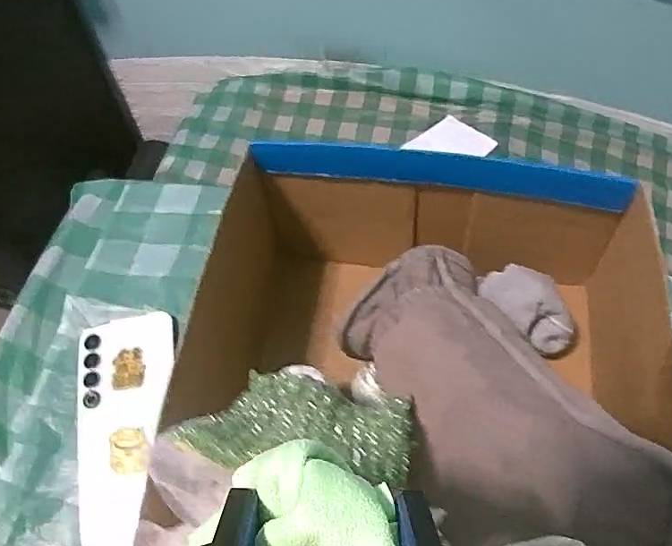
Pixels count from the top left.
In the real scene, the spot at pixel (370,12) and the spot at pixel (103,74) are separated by 58.9 cm, point to point.
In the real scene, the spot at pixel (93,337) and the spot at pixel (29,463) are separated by 10.0 cm, point to point.
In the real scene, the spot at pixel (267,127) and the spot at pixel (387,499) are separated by 92.4 cm, point to point.
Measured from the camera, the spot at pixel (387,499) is 11.0 cm away.
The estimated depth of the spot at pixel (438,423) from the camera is 23.2 cm.
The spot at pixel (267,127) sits 97.0 cm from the camera.
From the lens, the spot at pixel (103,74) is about 106.9 cm away.
